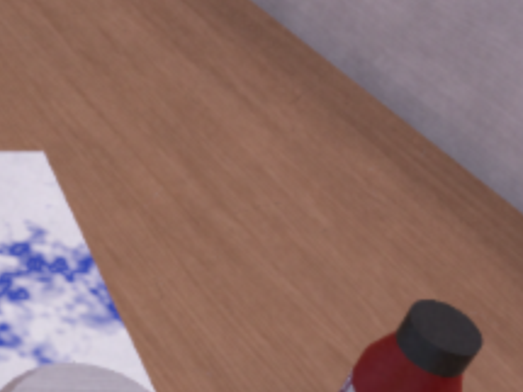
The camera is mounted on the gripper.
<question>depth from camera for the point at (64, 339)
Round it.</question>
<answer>40cm</answer>
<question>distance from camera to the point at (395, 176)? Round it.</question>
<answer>65cm</answer>
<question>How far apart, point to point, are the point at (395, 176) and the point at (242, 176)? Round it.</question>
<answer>13cm</answer>
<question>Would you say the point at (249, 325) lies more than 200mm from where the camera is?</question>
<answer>yes</answer>
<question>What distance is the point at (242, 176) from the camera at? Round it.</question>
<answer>58cm</answer>
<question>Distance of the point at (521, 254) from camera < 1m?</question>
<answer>yes</answer>
